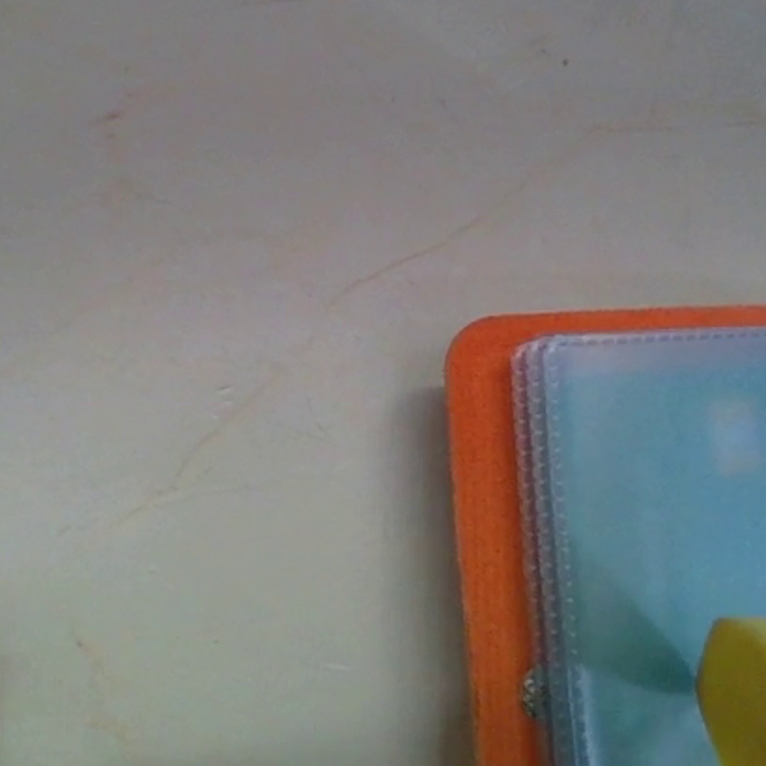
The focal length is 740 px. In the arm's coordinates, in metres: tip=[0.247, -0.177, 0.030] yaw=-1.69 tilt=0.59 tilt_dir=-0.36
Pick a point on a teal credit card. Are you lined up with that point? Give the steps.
Teal credit card: at (712, 481)
Where the gripper would land: (311, 632)
Gap right in the image ≈ 0.055 m
Gap up in the image ≈ 0.023 m
Image right, in the arm's axes = (cos(yaw), sin(yaw)) = (cos(-1.69), sin(-1.69)) = (-0.119, -0.993)
Image up, in the arm's axes = (-sin(yaw), cos(yaw)) = (0.993, -0.119)
Move = gap right * image right + gap up * image up = 0.055 * (-0.119, -0.993) + 0.023 * (0.993, -0.119) = (0.016, -0.057) m
Target = tip + move = (0.247, -0.177) + (0.016, -0.057) = (0.263, -0.234) m
Length of the move = sqrt(0.016^2 + (-0.057)^2) = 0.059 m
Lined up (within 0.02 m)? 0.059 >= 0.02, so no
